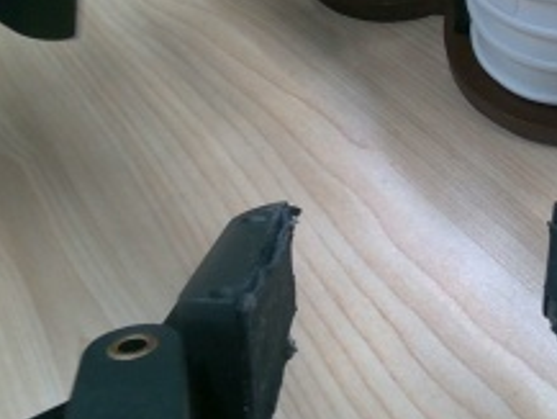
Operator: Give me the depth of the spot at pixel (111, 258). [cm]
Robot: 24 cm.
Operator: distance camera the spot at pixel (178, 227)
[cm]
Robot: 23 cm.
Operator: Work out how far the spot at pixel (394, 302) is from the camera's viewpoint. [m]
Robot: 0.18 m.
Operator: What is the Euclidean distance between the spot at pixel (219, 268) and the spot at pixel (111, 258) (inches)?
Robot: 7 in.
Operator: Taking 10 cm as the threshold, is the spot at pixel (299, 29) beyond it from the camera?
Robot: Yes.
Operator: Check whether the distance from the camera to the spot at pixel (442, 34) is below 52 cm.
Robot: Yes.
